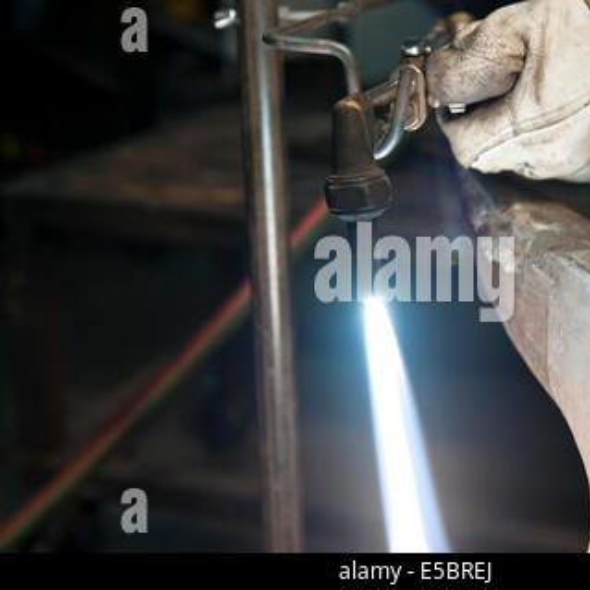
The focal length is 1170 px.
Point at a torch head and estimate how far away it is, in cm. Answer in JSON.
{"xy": [356, 165], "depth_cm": 78.9}
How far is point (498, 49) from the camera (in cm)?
88.1
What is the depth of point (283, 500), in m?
1.018
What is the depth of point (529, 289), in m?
0.853
